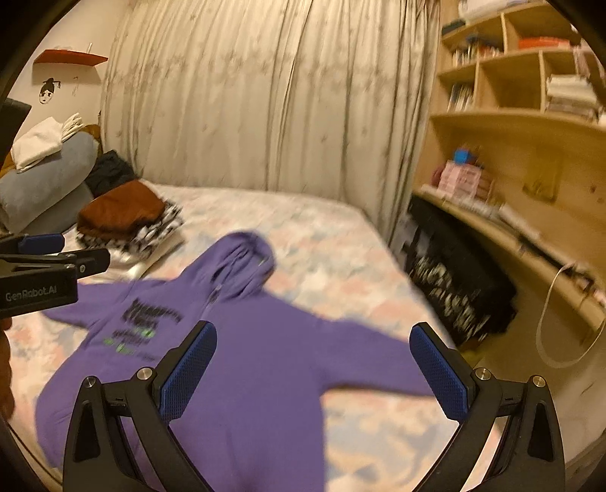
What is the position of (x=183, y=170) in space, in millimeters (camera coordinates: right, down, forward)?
(-805, -593, 1291)

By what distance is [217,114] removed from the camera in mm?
1120

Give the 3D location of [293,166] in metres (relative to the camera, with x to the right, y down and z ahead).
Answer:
(-0.079, -0.550, 1.283)

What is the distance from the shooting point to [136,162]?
1.254 metres

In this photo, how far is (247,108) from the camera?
110.4 cm

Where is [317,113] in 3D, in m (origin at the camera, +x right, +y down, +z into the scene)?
(0.059, -0.825, 1.122)

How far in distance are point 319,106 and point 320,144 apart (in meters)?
0.232

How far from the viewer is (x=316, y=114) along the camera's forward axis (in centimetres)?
112.6

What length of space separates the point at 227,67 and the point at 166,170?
784 mm

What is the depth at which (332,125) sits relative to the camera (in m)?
1.157

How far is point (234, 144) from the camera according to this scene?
121.8cm

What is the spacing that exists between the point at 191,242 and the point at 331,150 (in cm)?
96.2

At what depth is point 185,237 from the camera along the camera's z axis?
2.147 feet

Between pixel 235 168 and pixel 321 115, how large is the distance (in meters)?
0.599

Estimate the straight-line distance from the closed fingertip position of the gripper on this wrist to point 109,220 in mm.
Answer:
607

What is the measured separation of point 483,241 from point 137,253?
155.2 cm

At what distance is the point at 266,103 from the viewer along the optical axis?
1.090 metres

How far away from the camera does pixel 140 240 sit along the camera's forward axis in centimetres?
45.9

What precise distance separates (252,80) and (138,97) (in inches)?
36.25
